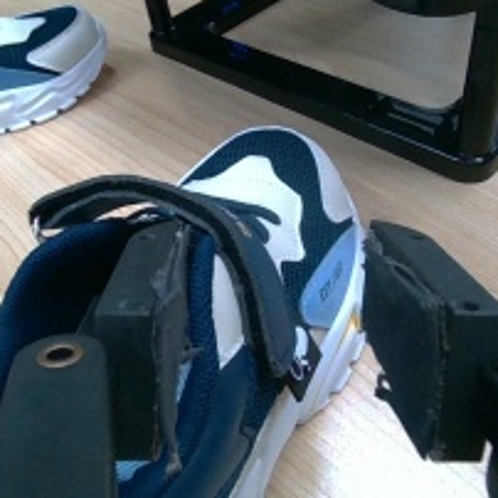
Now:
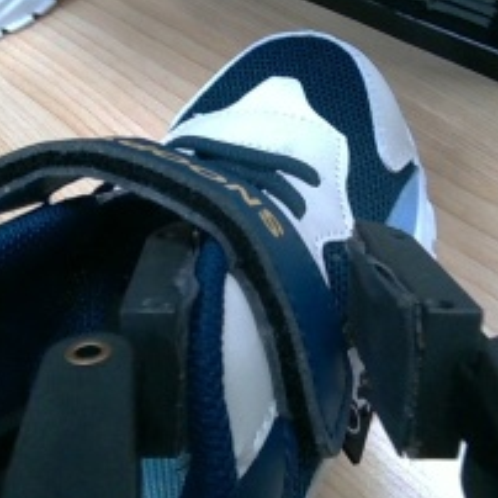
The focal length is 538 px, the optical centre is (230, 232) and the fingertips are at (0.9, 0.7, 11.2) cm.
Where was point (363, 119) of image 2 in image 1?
[314, 186]
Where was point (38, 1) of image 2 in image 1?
[62, 99]
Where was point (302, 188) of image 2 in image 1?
[267, 225]
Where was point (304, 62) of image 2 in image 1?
[273, 147]
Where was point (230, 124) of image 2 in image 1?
[218, 186]
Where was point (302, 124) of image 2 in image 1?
[269, 187]
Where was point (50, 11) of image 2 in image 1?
[72, 107]
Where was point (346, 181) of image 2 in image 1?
[299, 224]
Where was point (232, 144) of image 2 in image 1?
[220, 197]
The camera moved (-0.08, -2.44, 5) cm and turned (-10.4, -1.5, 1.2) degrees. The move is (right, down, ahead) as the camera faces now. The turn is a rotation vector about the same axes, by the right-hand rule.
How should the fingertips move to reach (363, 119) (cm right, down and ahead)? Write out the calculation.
In image 1: (314, 186)
Lens distortion: small
Corrected for the turn = (314, 186) rotated by (10.4, 1.5, -1.2) degrees = (330, 83)
Shift in y = 83 - 119 = -36 px
Pixels from centre = 83 - 232 = -149 px
Depth = (focal length * move down - pixels from centre * move ahead) / shift = (538 * (-2.44) - (-149) * 5) / (-36) = (-1312.72 - (-745)) / (-36) = -567.72 / (-36) = 15.8 cm
Right of the camera = (x - centre x) * depth / focal length = (363 - 230) * 15.8 / 538 = 3.9 cm
Down from the camera = (y - centre y) * depth / focal length = (119 - 232) * 15.8 / 538 = -3.3 cm
From the fingertips = (right, down, depth) - fingertips = (3.9, -3.3, 15.8) - (0.9, 0.7, 11.2) = (3.0, -4.0, 4.6) cm
Between the fingers? no
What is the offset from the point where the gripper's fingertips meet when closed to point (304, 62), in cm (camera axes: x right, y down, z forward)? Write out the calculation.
In image 1: (273, 147)
Lens distortion: small
Corrected for the turn = (273, 147) rotated by (10.4, 1.5, -1.2) degrees = (287, 41)
Shift in y = 41 - 62 = -21 px
Pixels from centre = 41 - 232 = -191 px
Depth = (focal length * move down - pixels from centre * move ahead) / shift = (538 * (-2.44) - (-191) * 5) / (-21) = (-1312.72 - (-955)) / (-21) = -357.72 / (-21) = 17.0 cm
Right of the camera = (x - centre x) * depth / focal length = (304 - 230) * 17.0 / 538 = 2.3 cm
Down from the camera = (y - centre y) * depth / focal length = (62 - 232) * 17.0 / 538 = -5.4 cm
From the fingertips = (right, down, depth) - fingertips = (2.3, -5.4, 17.0) - (0.9, 0.7, 11.2) = (1.4, -6.1, 5.8) cm
Between the fingers? no
